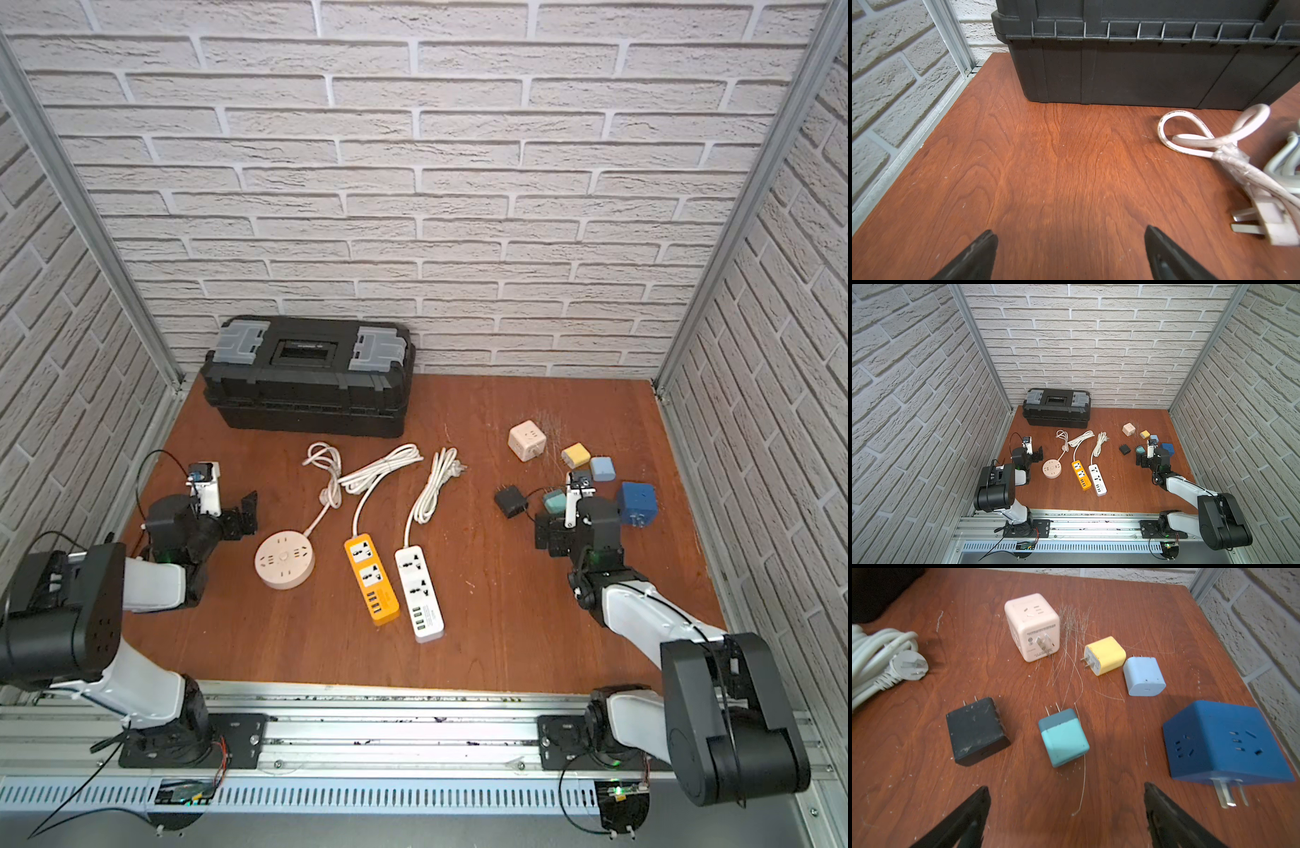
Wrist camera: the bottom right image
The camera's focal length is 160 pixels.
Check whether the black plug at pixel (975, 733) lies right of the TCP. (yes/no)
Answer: No
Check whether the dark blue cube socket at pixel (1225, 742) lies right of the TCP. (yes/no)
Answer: Yes
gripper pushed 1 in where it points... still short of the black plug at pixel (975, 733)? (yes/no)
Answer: Yes
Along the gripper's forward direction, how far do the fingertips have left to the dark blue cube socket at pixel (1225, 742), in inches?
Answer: It's 1.5 in.
